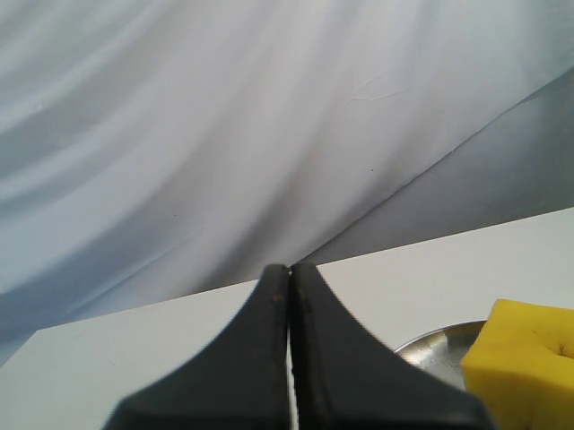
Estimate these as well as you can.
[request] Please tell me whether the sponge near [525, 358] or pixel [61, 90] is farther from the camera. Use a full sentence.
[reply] Comparing how far the sponge near [525, 358] and pixel [61, 90] are from the camera, the farther is pixel [61, 90].
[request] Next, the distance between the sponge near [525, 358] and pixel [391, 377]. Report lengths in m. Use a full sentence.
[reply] Pixel [391, 377] lies at a distance from the sponge near [525, 358] of about 0.174 metres.
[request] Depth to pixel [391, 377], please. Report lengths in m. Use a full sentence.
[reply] The distance from the camera to pixel [391, 377] comes out to 0.065 metres.
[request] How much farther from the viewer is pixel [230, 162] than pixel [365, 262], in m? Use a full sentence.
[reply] From the viewpoint, pixel [230, 162] is farther than pixel [365, 262] by approximately 0.181 metres.
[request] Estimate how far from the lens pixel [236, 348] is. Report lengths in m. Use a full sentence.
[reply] Looking through the camera, pixel [236, 348] is about 0.075 metres away.
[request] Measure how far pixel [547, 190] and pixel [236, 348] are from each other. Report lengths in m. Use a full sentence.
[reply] Between pixel [547, 190] and pixel [236, 348], the distance is 0.781 metres.
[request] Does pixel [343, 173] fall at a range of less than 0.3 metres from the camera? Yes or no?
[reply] No
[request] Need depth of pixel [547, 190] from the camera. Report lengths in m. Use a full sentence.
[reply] The estimated depth of pixel [547, 190] from the camera is 0.724 metres.
